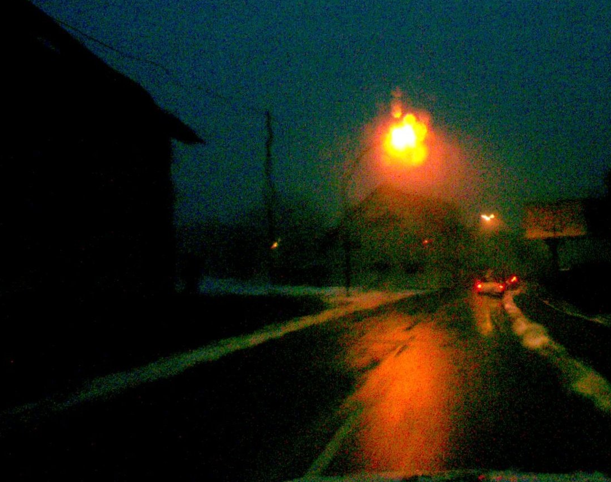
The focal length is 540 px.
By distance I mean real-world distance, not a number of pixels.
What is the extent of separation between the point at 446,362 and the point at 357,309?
1266 cm

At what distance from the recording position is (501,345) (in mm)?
10324

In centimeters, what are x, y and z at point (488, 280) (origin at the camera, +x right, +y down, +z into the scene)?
(1185, 256, 3441)

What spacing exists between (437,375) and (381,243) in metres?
44.9

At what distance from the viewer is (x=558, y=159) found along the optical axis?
22.9 meters

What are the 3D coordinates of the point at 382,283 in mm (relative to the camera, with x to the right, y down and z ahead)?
(7200, 3942, 51895)

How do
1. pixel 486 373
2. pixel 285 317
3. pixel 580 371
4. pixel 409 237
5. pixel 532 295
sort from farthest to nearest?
pixel 409 237, pixel 532 295, pixel 285 317, pixel 486 373, pixel 580 371

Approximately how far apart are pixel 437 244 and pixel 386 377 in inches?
1710

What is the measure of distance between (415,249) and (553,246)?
27.1 meters

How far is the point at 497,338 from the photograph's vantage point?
36.9 ft

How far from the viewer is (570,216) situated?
74.6 ft

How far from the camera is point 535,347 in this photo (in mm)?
9765

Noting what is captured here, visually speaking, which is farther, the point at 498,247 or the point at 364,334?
the point at 498,247

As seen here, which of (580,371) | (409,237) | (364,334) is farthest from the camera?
(409,237)

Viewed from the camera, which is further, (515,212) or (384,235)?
(384,235)

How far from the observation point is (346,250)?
5366 cm

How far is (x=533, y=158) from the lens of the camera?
2345cm

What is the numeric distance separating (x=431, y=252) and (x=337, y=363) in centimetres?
4228

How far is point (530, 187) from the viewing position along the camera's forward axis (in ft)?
77.5

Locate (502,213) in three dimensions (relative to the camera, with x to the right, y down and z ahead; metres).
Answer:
(9.01, -1.33, 24.14)

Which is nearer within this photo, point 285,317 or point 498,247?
point 285,317

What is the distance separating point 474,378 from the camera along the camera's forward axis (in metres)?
7.12

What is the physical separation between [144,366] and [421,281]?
4317 centimetres
